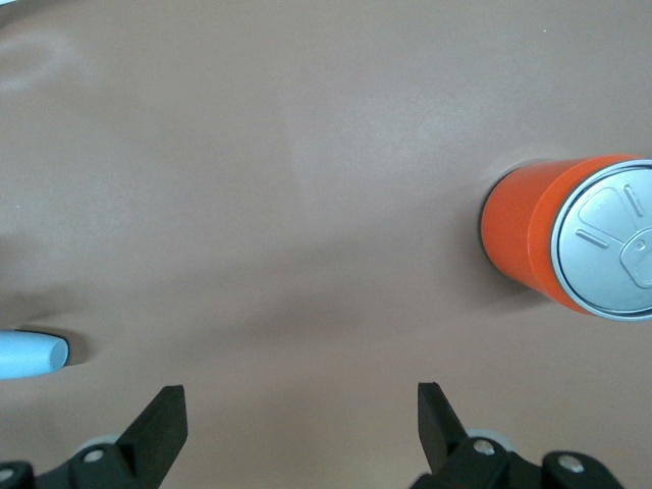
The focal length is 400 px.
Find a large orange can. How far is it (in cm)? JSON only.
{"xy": [566, 224], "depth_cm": 39.5}
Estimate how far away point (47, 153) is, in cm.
62.6
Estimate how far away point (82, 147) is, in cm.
62.0
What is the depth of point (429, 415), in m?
0.132
